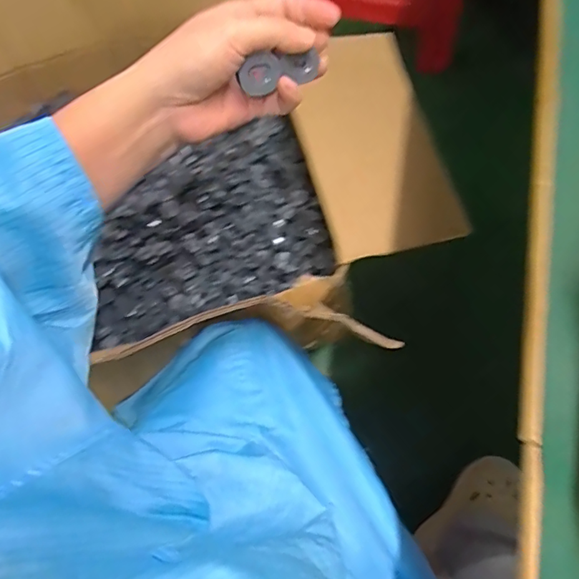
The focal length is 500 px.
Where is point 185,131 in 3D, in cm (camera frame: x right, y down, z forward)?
(-6.5, -9.9, 31.2)

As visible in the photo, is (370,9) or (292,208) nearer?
(292,208)

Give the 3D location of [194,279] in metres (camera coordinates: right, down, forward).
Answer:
(-0.178, -0.019, 0.932)

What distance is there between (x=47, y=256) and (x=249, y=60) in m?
0.172

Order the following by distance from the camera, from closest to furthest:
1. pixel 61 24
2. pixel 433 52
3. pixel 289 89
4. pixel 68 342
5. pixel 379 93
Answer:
pixel 289 89, pixel 68 342, pixel 379 93, pixel 61 24, pixel 433 52

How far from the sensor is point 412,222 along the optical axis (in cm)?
69.2

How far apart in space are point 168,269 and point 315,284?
1.304 feet

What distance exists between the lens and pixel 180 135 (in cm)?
31.4

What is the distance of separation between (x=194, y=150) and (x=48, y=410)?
719mm

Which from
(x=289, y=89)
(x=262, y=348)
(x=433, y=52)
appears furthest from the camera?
(x=433, y=52)

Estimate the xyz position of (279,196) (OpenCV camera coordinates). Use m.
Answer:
(-0.017, -0.166, 0.890)

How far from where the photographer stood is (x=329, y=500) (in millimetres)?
461

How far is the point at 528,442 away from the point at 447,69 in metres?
1.141

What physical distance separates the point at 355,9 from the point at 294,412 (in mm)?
987

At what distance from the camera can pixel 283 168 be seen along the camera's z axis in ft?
2.864

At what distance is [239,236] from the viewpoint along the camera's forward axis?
92.3 cm

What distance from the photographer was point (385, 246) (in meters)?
0.672

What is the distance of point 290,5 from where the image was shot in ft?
1.038

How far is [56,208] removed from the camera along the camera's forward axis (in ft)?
0.963

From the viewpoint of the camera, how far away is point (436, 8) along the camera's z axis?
3.599ft

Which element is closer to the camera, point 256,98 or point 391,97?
point 256,98

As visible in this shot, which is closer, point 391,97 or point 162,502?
point 162,502

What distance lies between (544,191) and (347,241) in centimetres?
37.3
